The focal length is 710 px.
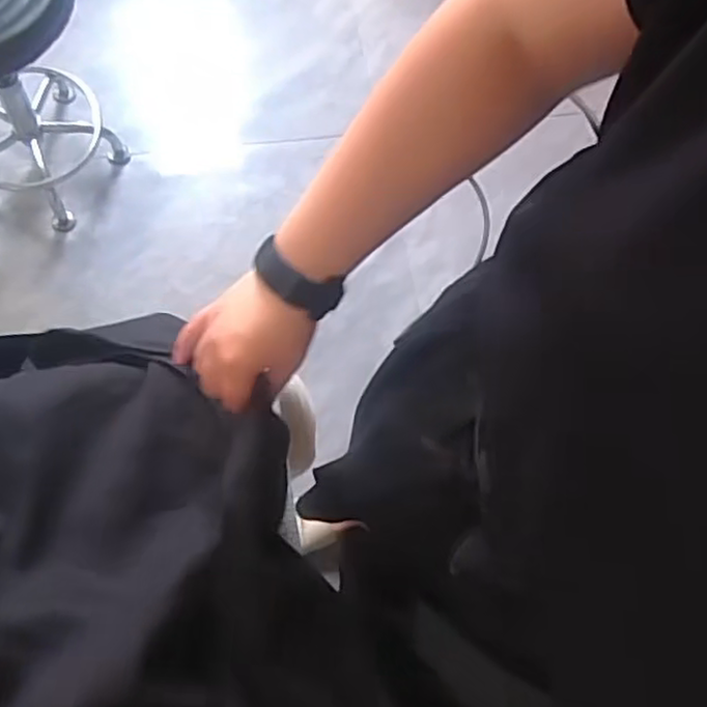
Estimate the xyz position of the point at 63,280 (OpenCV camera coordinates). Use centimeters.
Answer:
(-60.2, -15.2, 142.5)

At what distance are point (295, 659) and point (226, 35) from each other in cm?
161.6

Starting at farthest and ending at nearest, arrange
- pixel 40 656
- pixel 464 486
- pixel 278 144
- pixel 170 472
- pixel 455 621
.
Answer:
1. pixel 278 144
2. pixel 170 472
3. pixel 40 656
4. pixel 455 621
5. pixel 464 486

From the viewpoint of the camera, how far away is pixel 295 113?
164.8cm

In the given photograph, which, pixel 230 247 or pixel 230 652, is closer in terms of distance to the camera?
pixel 230 652

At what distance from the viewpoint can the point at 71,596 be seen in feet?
1.669

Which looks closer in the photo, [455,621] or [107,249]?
[455,621]

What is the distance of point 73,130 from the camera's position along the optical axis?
1.418m

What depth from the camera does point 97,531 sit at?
53.4 cm

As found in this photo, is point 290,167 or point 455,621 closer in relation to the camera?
point 455,621

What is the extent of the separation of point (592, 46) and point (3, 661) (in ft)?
1.707

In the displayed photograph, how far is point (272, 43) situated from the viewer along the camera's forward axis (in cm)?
177.6

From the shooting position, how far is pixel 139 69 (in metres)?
1.673

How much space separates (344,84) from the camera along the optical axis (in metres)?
1.671

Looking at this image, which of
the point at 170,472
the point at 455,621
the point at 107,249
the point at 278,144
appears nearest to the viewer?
the point at 455,621

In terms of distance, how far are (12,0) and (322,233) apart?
85.4 centimetres

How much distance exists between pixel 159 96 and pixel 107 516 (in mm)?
1416

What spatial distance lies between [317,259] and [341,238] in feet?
0.073

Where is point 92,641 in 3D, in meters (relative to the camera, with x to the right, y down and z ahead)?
(-0.183, 0.201, 0.497)

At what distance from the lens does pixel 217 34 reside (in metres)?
1.729

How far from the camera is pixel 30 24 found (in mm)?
979

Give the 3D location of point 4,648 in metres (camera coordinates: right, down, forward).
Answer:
(-0.239, 0.202, 0.480)

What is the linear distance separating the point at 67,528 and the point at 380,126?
0.374 metres
